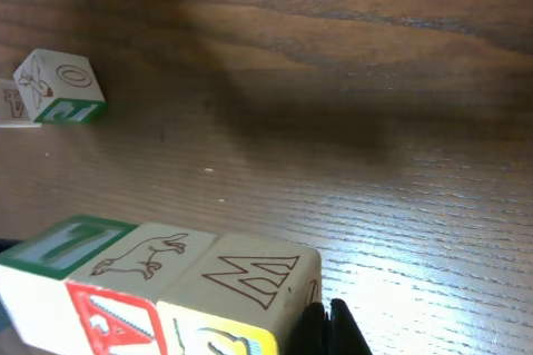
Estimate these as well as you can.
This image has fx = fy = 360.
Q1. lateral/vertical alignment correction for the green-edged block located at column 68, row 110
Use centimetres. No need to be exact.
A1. 15 to the left; 3 up

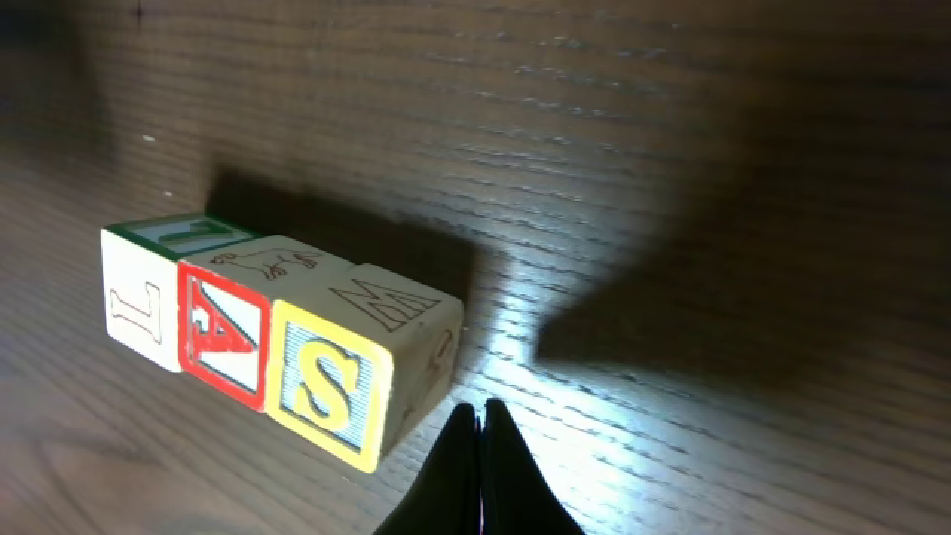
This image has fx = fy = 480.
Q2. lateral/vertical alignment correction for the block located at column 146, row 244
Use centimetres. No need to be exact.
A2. 8 to the left; 3 up

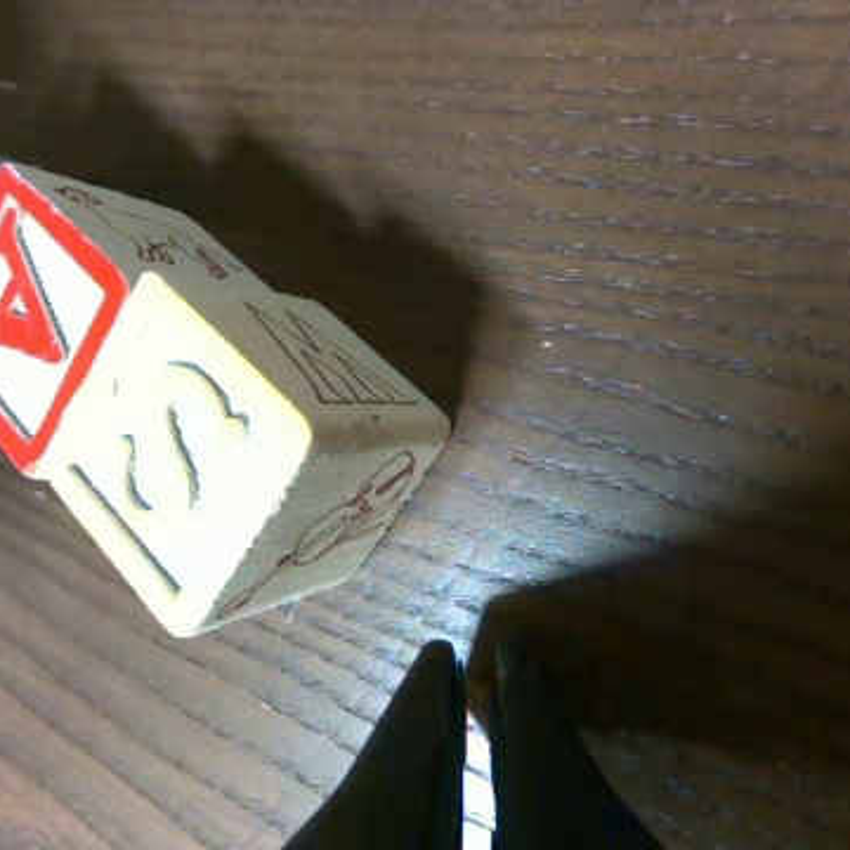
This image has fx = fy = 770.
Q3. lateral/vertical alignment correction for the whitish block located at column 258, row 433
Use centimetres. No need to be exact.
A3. 2 to the left; 4 up

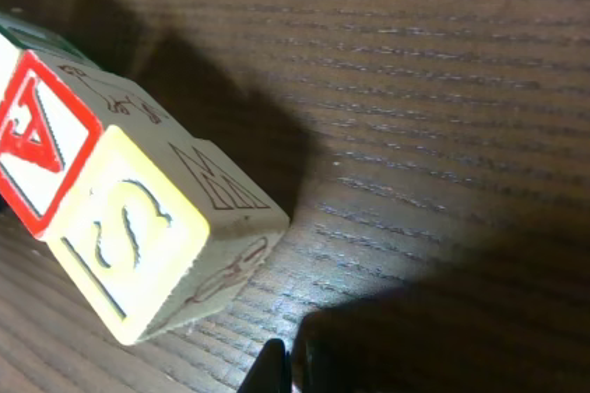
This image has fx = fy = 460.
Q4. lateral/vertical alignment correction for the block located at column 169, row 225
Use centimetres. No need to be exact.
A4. 2 to the left; 4 up

